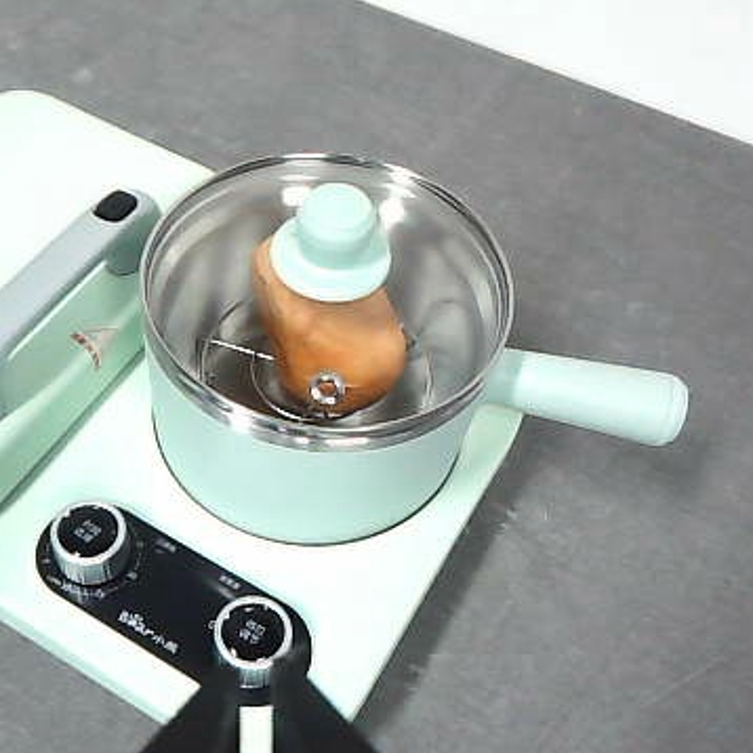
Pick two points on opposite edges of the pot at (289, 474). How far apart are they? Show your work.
Real span ≈ 15.5 cm
Edges: (342, 157), (442, 480)
Apparent span = sqrt((442 - 342)^2 + (480 - 157)^2) = 338 px
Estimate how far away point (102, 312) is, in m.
0.456
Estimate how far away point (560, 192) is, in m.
0.644
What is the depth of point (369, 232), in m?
0.367
